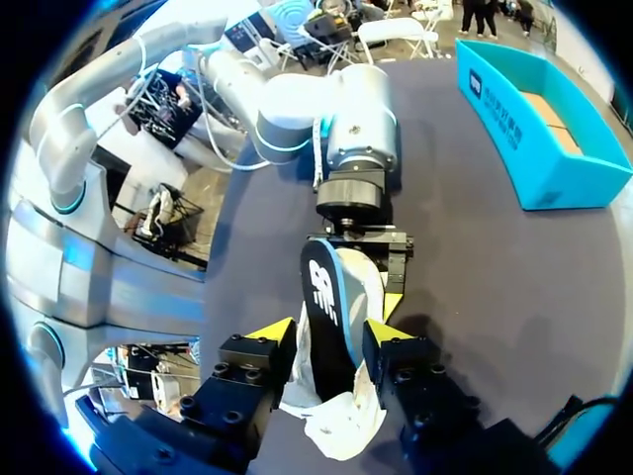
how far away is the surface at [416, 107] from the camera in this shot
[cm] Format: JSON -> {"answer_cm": 35.9}
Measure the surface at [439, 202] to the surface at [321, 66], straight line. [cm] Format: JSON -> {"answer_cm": 319.3}
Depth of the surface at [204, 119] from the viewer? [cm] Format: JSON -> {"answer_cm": 114.2}
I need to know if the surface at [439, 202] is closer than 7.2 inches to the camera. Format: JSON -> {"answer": false}
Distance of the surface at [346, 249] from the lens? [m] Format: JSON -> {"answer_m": 0.214}
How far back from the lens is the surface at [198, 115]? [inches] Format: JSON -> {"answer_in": 43.0}
